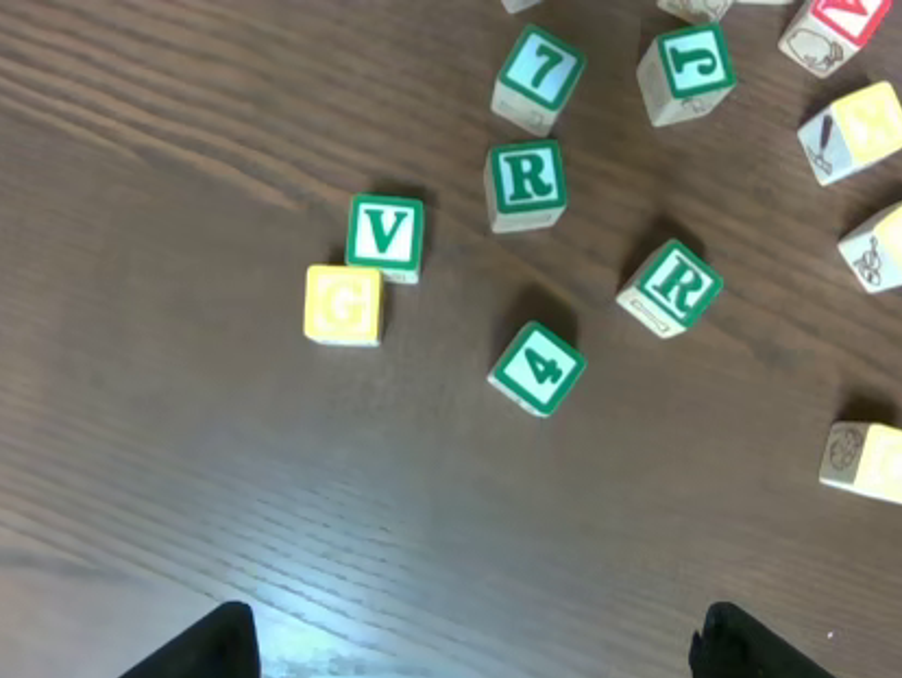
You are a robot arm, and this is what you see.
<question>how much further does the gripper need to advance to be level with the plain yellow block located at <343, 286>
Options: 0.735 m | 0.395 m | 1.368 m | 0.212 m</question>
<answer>0.212 m</answer>
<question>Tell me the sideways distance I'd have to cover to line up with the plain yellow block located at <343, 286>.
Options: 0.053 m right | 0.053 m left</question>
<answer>0.053 m left</answer>
